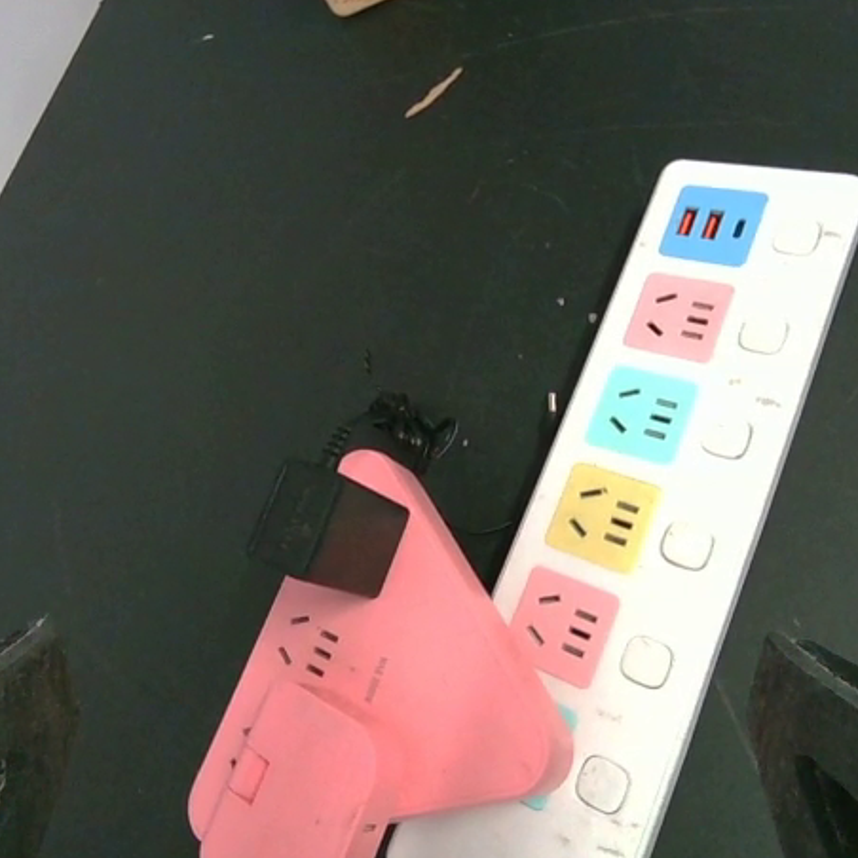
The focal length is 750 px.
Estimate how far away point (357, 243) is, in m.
0.405
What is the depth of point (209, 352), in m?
0.421
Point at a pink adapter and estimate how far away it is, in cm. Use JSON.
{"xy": [388, 708], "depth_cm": 24.5}
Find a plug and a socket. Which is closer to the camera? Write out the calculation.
Plug: at (327, 530), depth ≈ 22.6 cm
Socket: at (606, 509), depth ≈ 27.1 cm
Comparison: 22.6 < 27.1
Closer: plug
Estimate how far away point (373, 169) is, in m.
0.422
